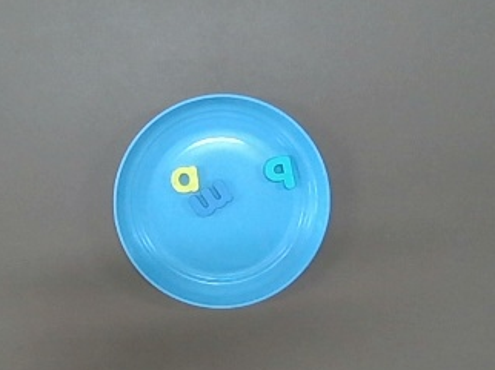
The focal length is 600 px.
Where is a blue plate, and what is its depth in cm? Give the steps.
Position in the image: (223, 192)
Opposite edges: (114, 201), (329, 201)
Size in the image = 329 − 114 = 215 px
Physical size ≈ 19.7 cm
Depth = focal length × physical size / size in the image = 600 × 19.7 / 215 = 55.0 cm
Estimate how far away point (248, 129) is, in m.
0.55
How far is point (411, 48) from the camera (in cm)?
54.8
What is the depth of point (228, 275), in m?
0.57
